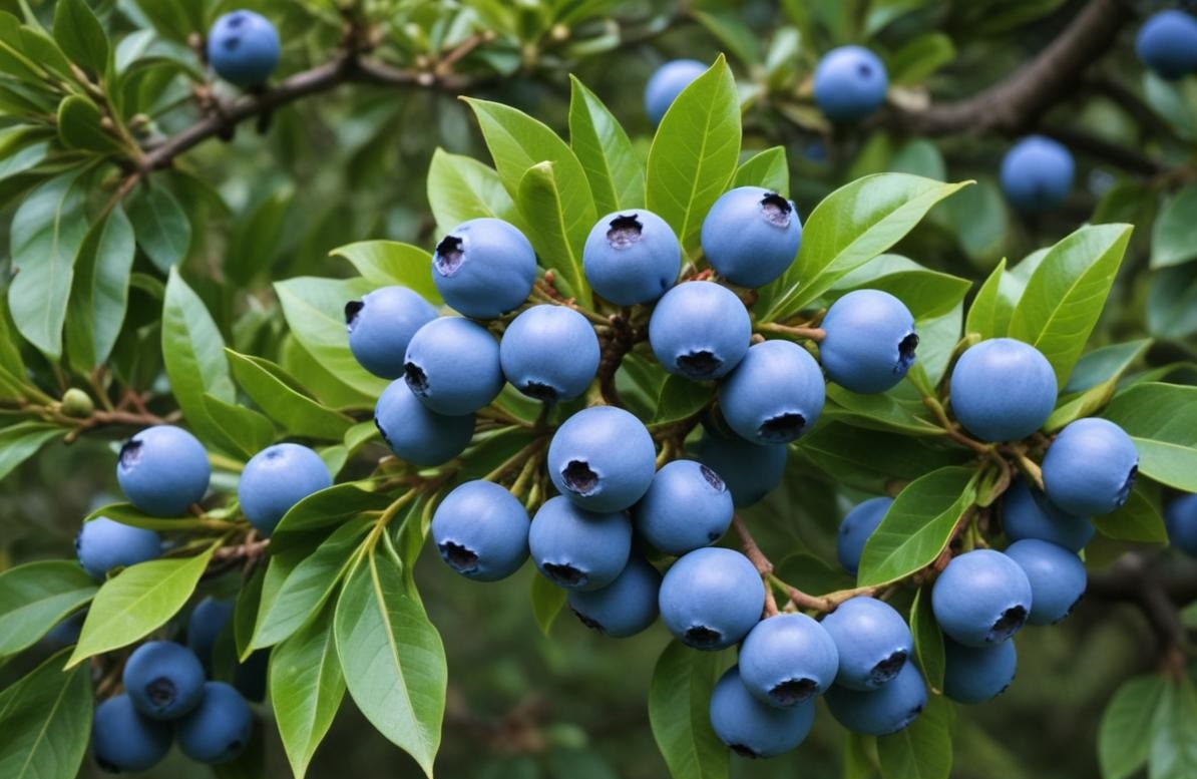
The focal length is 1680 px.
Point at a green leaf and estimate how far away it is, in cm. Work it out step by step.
Pixel: (851, 236)
Opposite edges: (758, 308), (927, 178)
Size in pixels = √((927 - 758)² + (308 - 178)²) = 213 px
True size ≈ 3.2 cm
Depth = focal length × true size / size in pixels = 1680 × 3.2 / 213 = 25.2 cm
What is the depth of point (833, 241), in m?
0.251
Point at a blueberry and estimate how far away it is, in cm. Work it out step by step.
Pixel: (757, 719)
Opposite edges: (711, 703), (804, 739)
Size in pixels = √((804 - 711)² + (739 - 703)²) = 100 px
True size ≈ 1.5 cm
Depth = focal length × true size / size in pixels = 1680 × 1.5 / 100 = 25.2 cm
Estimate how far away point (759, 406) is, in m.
0.233
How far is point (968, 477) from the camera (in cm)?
25.7
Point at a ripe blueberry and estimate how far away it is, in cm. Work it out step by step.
Pixel: (711, 598)
Opposite edges: (666, 625), (757, 572)
Size in pixels = √((757 - 666)² + (625 - 572)²) = 105 px
True size ≈ 1.5 cm
Depth = focal length × true size / size in pixels = 1680 × 1.5 / 105 = 24.0 cm
